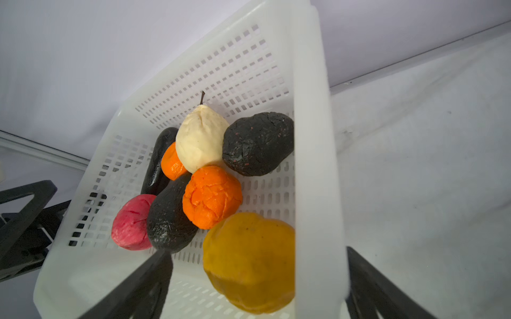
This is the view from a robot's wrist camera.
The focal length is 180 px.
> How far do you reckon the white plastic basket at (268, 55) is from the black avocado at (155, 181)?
Approximately 24.0 centimetres.
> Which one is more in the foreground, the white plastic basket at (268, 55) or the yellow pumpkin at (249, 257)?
The yellow pumpkin is nearer.
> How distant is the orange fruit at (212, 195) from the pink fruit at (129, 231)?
Estimated: 12.8 centimetres.
